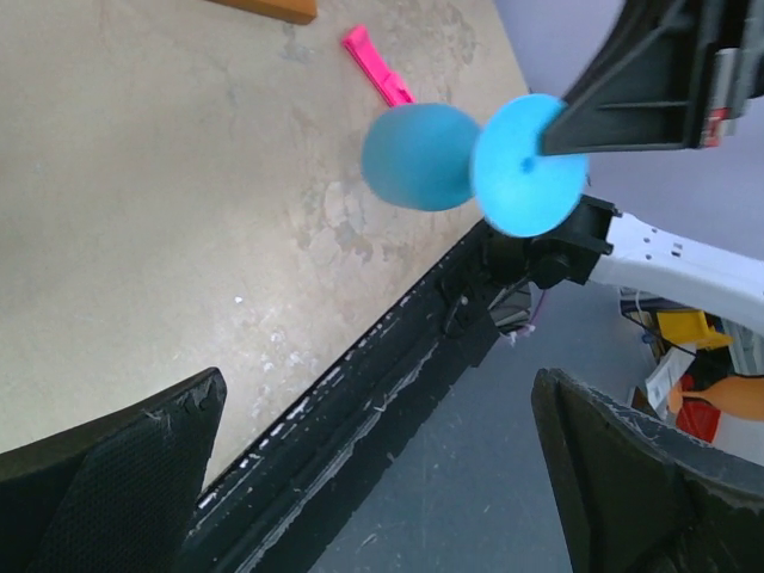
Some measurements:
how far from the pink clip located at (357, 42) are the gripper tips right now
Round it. approx. 44 cm
